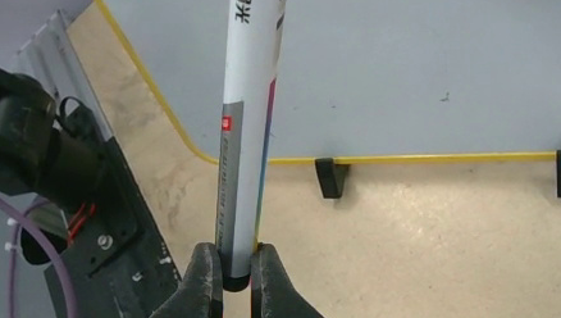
* **farther from camera (the black cap at (236, 282) vs pixel (514, 146)):** Pixel (514, 146)
* **camera-to-pixel (3, 144) distance:** 42.5 cm
* **pixel (386, 14) depth estimate:** 30.5 cm
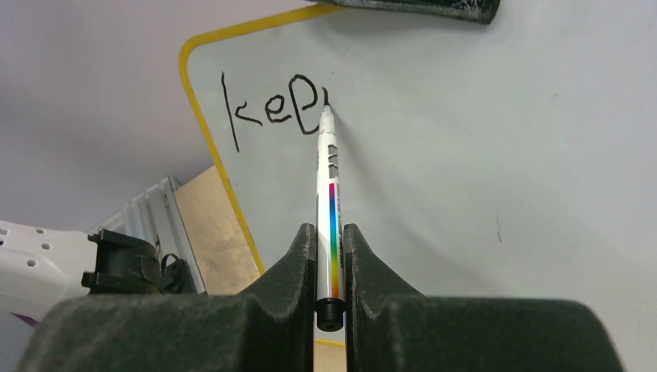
* **farther from camera (the whiteboard at (489, 156) vs the marker at (329, 197)):** The whiteboard
* **camera-to-pixel (388, 169) distance:** 22.0 cm
* **pixel (322, 44) depth estimate:** 19.9 cm
